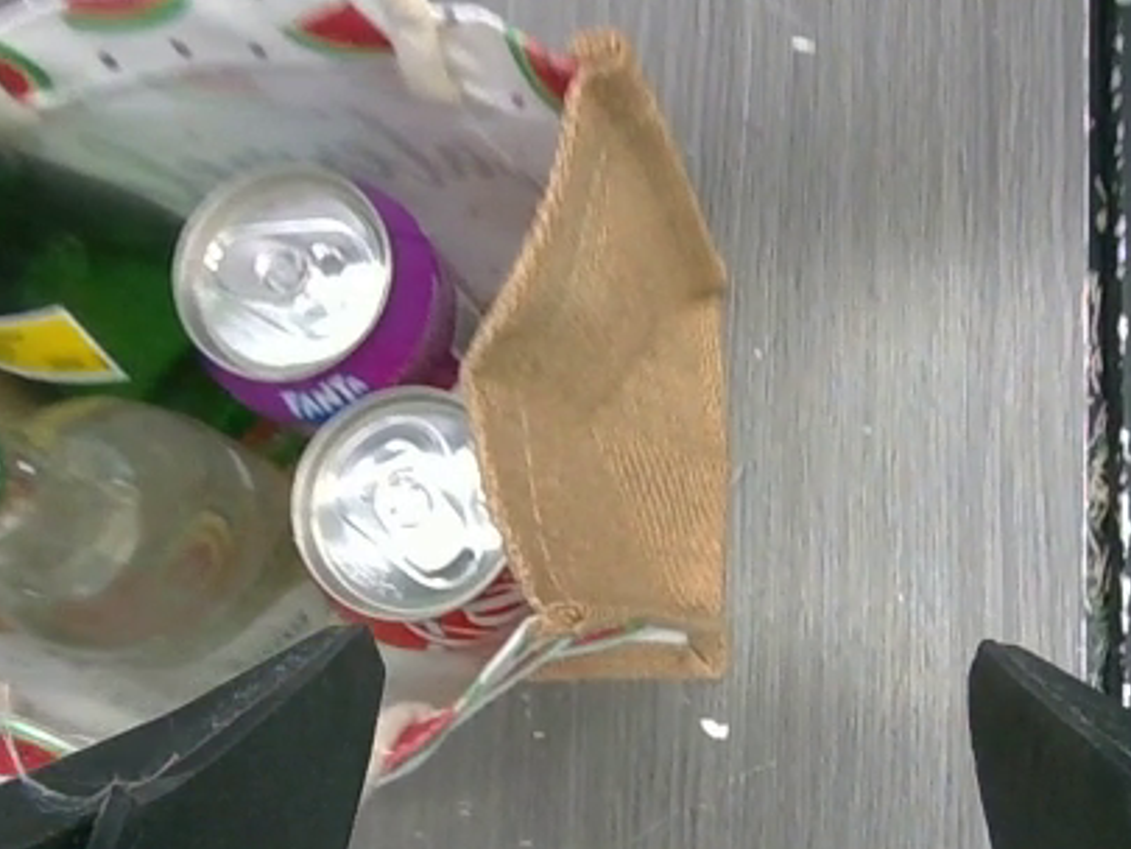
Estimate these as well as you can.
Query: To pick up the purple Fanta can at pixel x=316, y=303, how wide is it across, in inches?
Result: ~2.4 inches.
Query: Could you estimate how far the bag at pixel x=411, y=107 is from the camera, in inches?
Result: ~10.7 inches.
